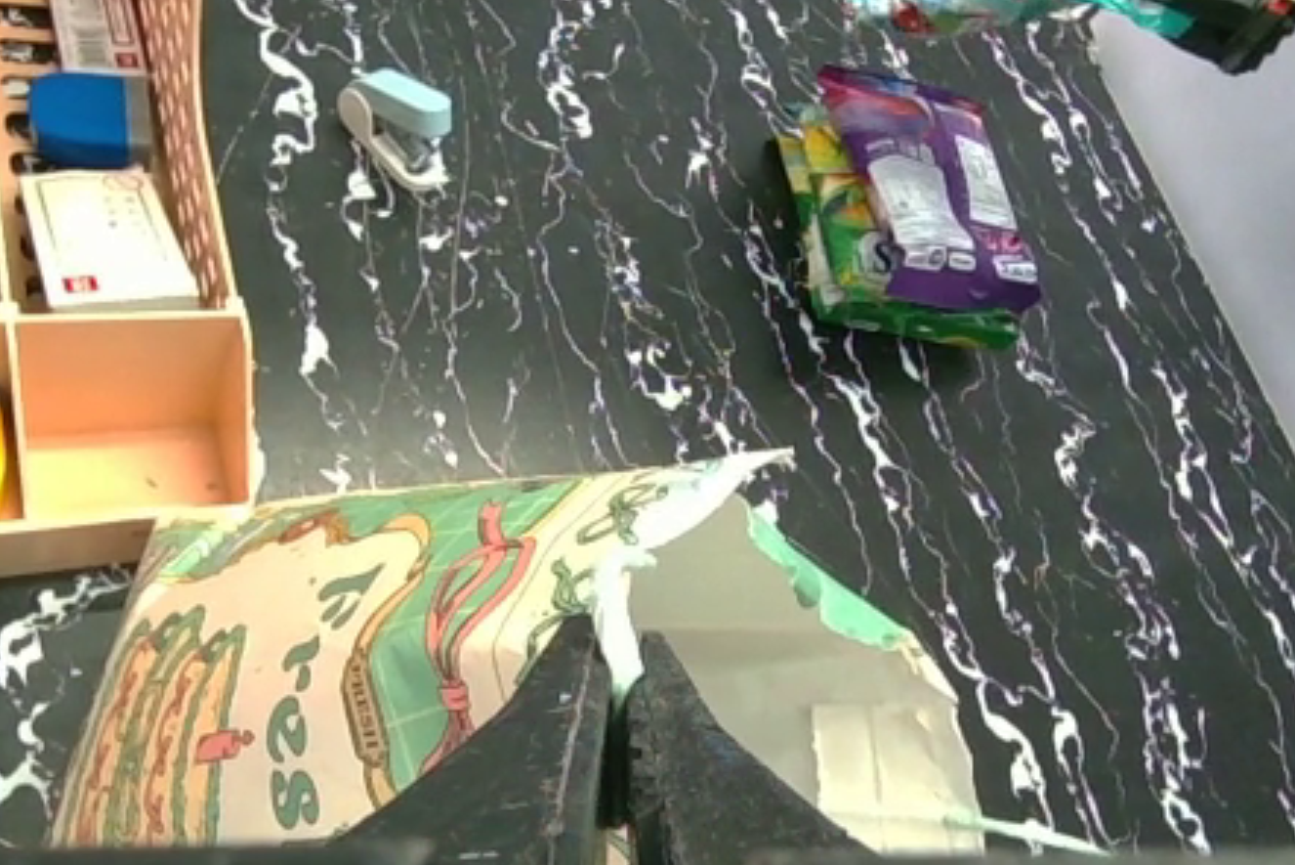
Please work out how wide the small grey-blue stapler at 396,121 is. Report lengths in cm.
About 6.6 cm.
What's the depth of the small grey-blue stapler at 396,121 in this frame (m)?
About 0.596 m.
